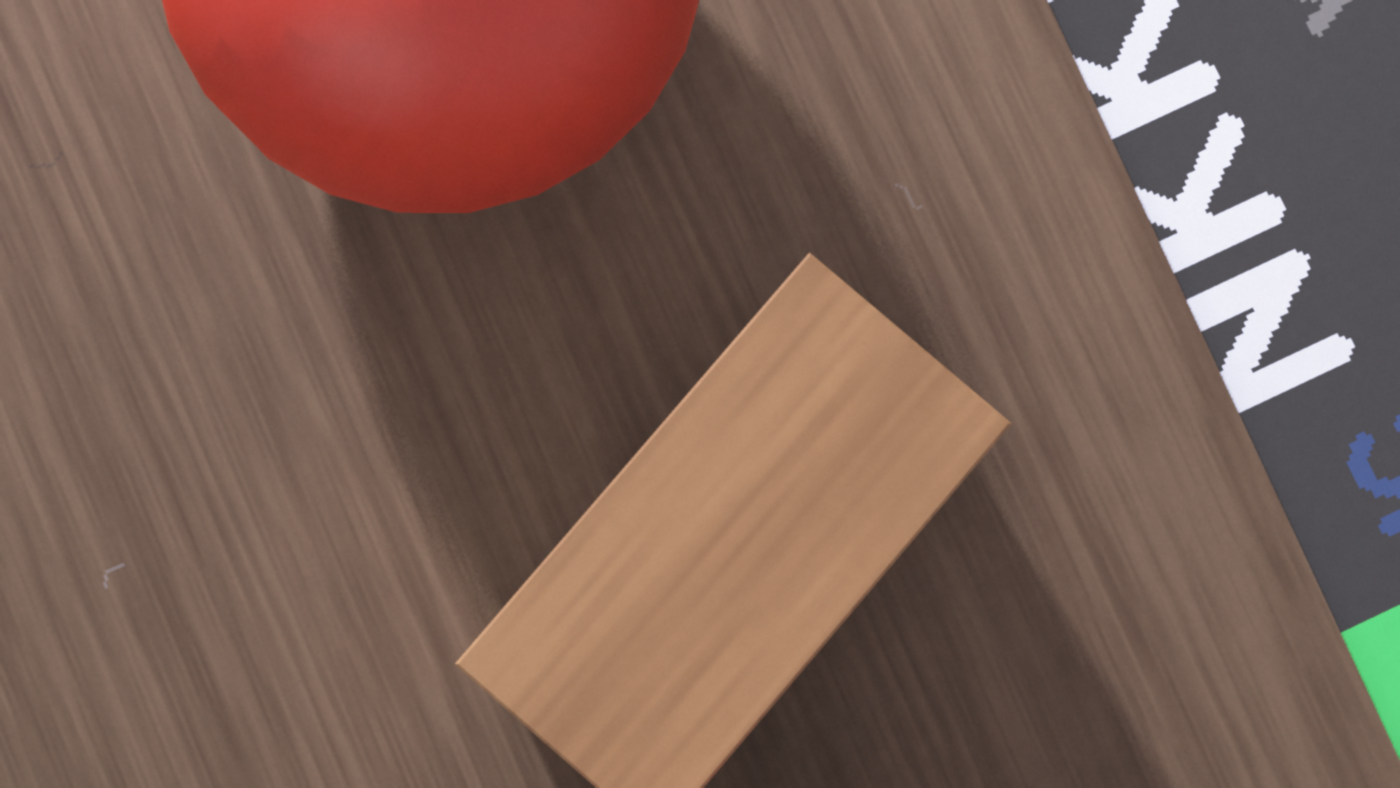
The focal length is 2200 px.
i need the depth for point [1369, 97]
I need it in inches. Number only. 11.8
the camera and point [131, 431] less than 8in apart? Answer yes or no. no
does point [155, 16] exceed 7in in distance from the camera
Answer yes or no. yes
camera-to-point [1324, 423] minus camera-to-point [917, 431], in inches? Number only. 1.9
